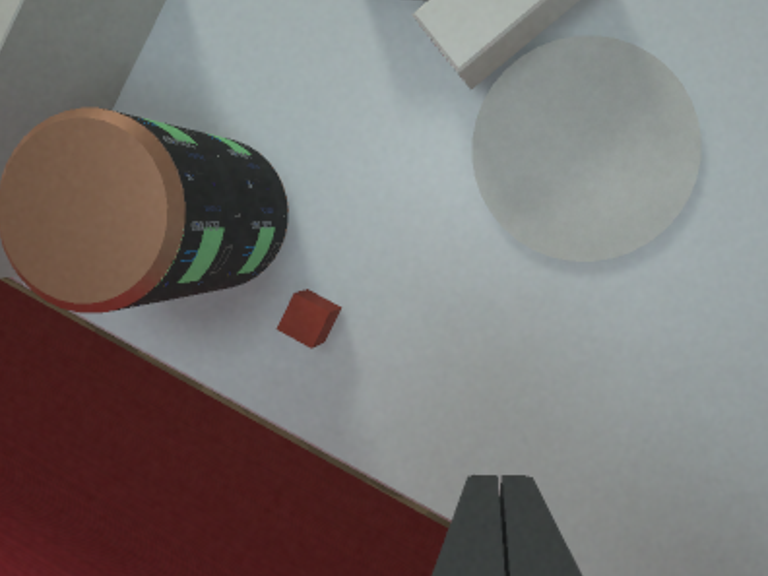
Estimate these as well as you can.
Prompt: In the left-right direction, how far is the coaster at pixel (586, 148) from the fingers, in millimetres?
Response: right 53mm

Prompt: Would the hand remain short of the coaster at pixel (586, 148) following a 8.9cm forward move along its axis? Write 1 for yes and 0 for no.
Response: 1

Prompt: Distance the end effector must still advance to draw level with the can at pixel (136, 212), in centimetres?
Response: 13.5cm

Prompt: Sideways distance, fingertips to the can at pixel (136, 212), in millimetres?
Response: left 118mm

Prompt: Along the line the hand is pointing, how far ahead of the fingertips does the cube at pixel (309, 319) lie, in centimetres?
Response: 17.9cm

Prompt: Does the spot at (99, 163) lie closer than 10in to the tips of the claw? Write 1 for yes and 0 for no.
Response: 1

